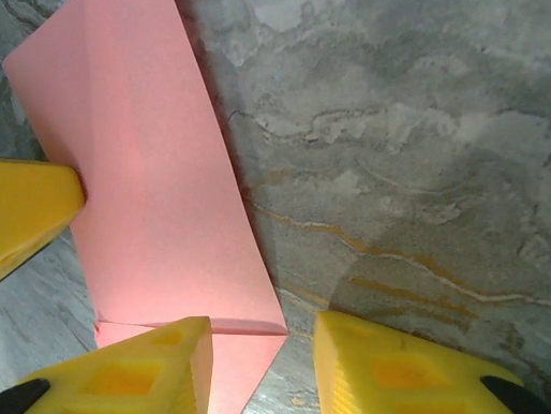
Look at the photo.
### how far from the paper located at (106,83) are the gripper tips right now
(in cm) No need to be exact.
8 cm

